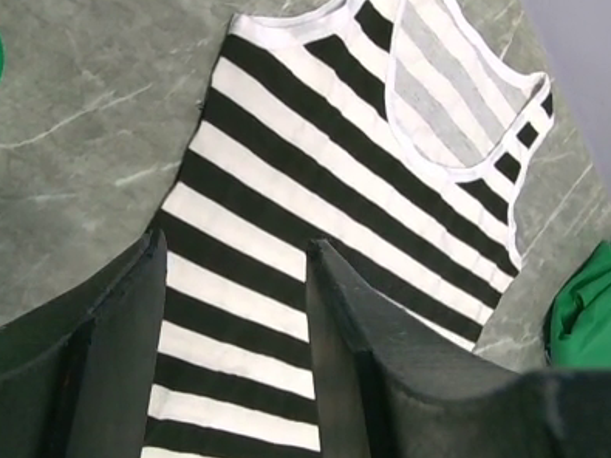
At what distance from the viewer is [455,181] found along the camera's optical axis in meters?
0.533

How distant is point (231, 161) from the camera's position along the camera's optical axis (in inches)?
14.56

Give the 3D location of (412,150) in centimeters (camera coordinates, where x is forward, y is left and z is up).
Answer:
(48.4, -8.4, 6.2)

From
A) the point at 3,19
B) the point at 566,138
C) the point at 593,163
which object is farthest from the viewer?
the point at 593,163

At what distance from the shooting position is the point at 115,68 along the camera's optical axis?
11.98 inches

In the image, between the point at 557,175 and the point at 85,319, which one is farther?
the point at 557,175

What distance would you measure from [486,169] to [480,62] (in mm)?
99

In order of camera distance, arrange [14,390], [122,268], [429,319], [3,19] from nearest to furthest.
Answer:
[14,390]
[122,268]
[3,19]
[429,319]

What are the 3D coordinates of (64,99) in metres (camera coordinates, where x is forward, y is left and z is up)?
(0.291, 0.121, 0.065)

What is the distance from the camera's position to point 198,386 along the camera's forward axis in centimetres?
39.9

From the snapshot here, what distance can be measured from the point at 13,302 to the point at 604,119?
0.577 m

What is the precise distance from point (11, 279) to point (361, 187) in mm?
252

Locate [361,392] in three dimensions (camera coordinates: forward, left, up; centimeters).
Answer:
(7.5, -0.6, -1.9)

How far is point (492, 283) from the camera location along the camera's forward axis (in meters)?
0.619

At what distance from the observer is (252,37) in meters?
0.356

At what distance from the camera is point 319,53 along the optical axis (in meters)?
0.393

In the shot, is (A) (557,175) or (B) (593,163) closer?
(A) (557,175)

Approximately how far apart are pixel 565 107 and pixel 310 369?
0.386 meters

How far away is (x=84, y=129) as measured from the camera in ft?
0.992

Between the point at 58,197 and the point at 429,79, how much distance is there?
0.984ft

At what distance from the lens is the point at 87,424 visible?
0.280 feet

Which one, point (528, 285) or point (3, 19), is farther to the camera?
point (528, 285)
